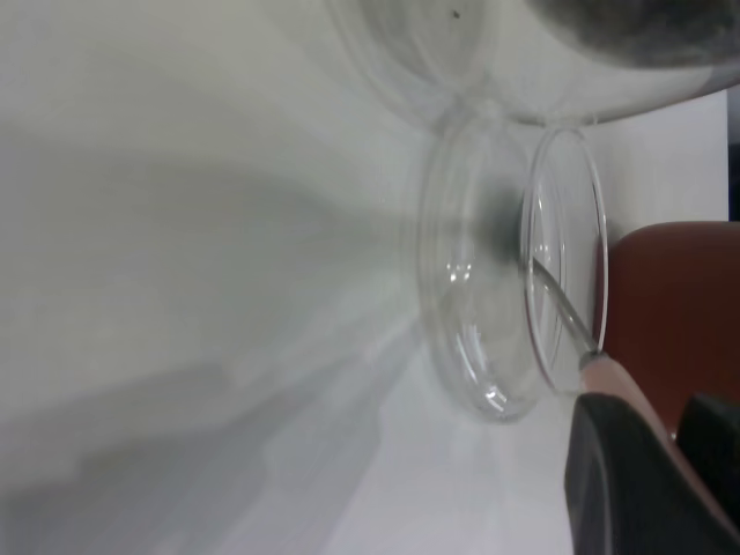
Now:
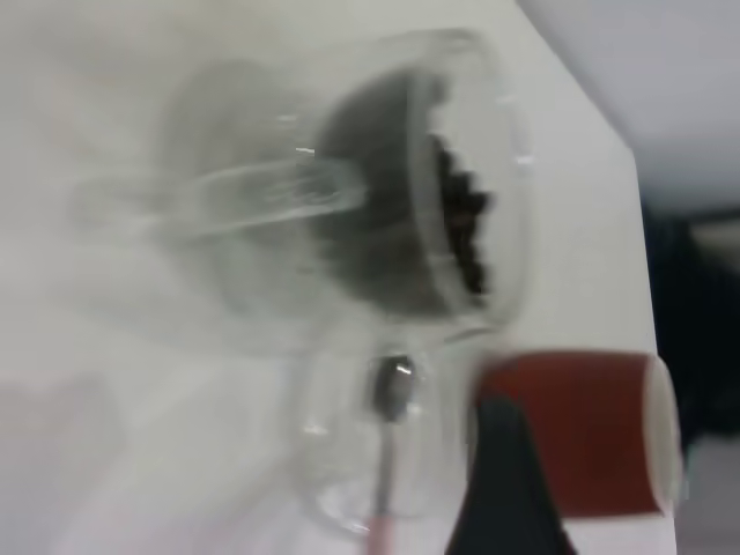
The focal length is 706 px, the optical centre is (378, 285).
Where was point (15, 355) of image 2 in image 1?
out of view
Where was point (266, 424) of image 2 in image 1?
[394, 218]
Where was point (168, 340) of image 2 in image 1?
[285, 37]
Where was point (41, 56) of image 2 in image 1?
out of view
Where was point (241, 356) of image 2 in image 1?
[371, 108]
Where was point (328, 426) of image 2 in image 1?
[460, 249]
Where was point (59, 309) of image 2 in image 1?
out of view
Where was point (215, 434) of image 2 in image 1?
[335, 206]
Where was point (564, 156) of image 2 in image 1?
hidden
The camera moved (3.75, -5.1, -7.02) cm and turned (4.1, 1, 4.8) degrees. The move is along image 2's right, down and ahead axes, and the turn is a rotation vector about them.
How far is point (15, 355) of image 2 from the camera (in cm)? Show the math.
In image 1: out of view, so can't triangulate
Estimated depth ~ 16.7 cm
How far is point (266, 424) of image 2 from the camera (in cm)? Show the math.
In image 1: (394, 218)
Lens distortion: small
With the camera's turn undone = (394, 218) rotated by (-4.1, -1, -4.8) degrees = (378, 268)
Disparity in y = 268 - 424 = -156 px
Pixels from centre = 268 - 285 = -17 px
Depth = (focal length * move down - pixels from centre * move ahead) / disparity = (706 * (-5.1) - (-17) * (-7.02)) / (-156) = (-3600.6 - 119.34) / (-156) = -3719.94 / (-156) = 23.8 cm
